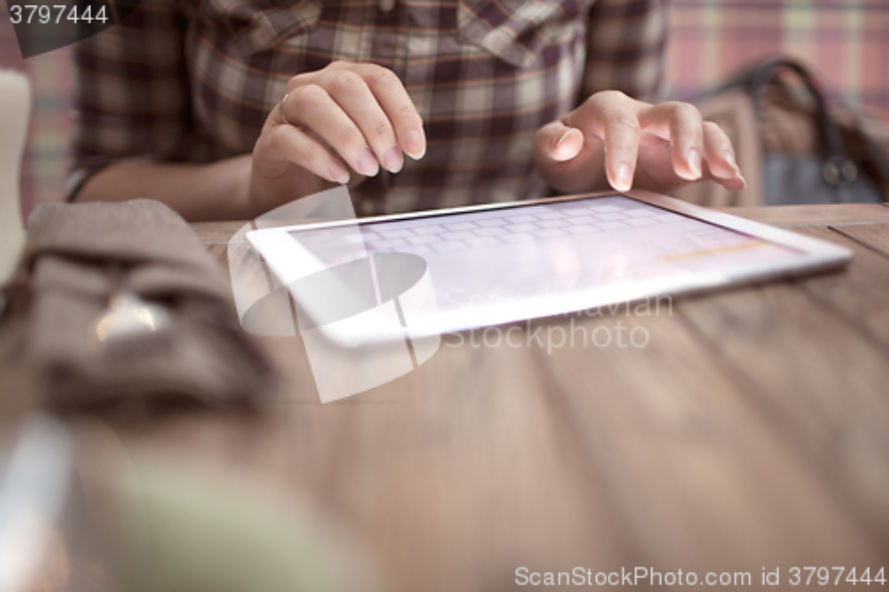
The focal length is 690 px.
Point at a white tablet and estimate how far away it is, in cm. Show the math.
Location: (520, 260)
Edge pixels: (280, 276), (845, 249)
Apparent size = √((845 − 280)² + (276 − 249)²) = 566 px
Actual size ≈ 22.1 cm
Distance = focal length × actual size / apparent size = 690 × 22.1 / 566 = 26.9 cm
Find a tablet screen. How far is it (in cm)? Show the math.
Location: (555, 249)
Edge pixels: (292, 235), (793, 249)
Apparent size = √((793 − 292)² + (249 − 235)²) = 501 px
Actual size ≈ 20.7 cm
Distance = focal length × actual size / apparent size = 690 × 20.7 / 501 = 28.5 cm
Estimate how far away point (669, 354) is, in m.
0.212
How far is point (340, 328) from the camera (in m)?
0.215
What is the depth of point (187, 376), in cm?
18.1
